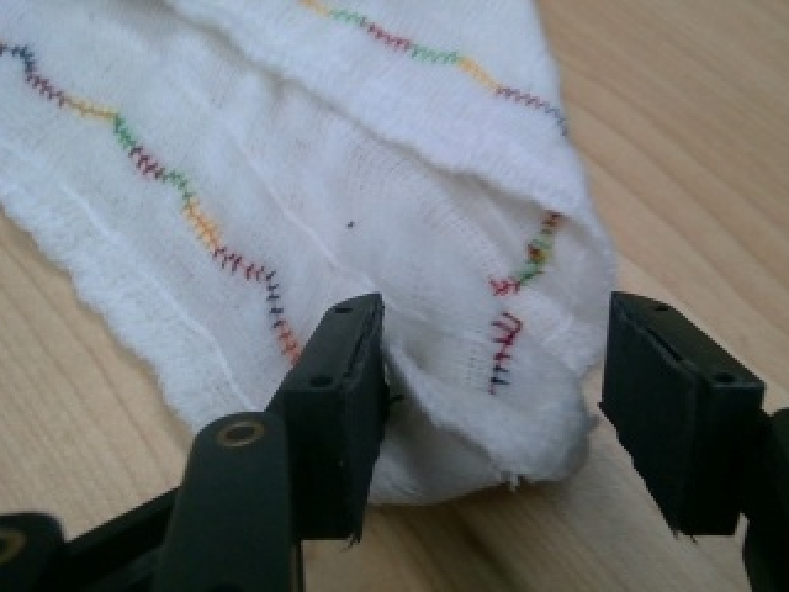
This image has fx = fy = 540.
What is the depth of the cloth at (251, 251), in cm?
11.9
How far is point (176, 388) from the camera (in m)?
0.107
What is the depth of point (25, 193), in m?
0.122
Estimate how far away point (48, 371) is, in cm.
10.8
